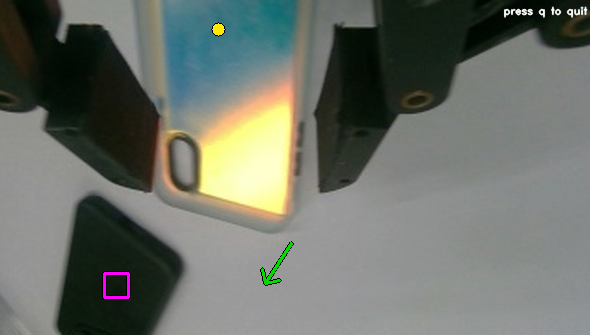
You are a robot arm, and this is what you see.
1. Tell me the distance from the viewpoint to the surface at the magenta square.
It's 9.1 in away.
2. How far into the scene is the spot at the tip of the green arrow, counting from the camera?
About 7.8 in from the camera.
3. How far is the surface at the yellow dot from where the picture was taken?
Depth: 5.8 in.
